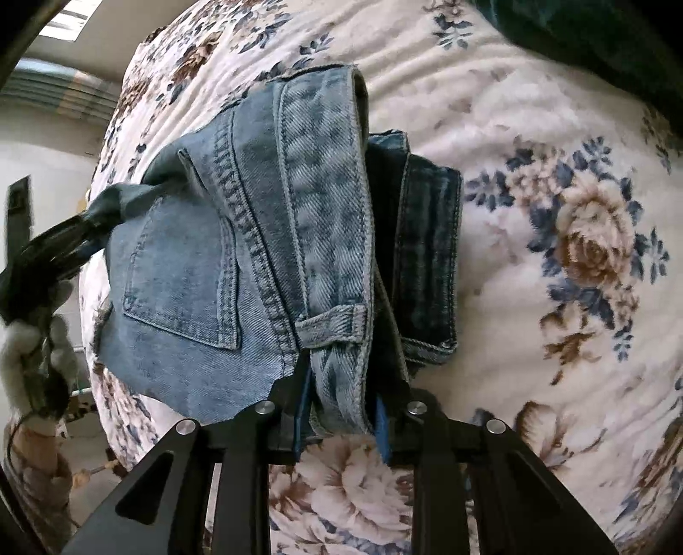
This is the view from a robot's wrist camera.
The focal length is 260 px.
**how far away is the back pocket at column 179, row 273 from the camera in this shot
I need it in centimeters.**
Maybe 13.8 cm.

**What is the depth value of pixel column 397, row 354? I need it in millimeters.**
It's 99 mm away.

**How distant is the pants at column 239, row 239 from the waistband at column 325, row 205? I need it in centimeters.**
Close to 5.4 cm.

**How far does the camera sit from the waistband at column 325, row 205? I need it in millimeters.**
About 89 mm from the camera.

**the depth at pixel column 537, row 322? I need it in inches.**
Its depth is about 6.1 in.

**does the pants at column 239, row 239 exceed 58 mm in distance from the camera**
yes

